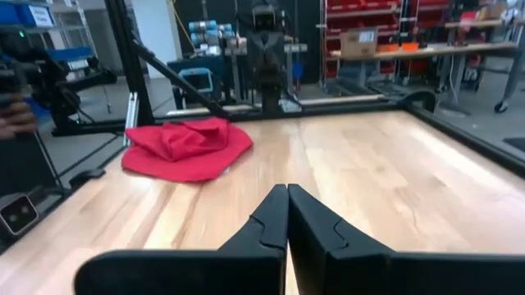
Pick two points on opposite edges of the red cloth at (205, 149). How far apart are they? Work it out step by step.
Real size ≈ 26.3 cm
Endpoints: (122, 159), (252, 144)
Size in pixels = √((252 - 122)² + (159 - 144)²) = 131 px
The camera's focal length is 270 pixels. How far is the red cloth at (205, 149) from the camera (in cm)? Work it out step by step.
Depth = focal length × real size / size in pixels = 270 × 26.3 / 131 = 54.2 cm
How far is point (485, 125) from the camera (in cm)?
240.8
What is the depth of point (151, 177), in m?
0.484
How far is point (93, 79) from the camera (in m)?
0.734
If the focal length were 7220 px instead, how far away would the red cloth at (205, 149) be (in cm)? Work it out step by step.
Depth = focal length × real size / size in pixels = 7220 × 26.3 / 131 = 1449.5 cm
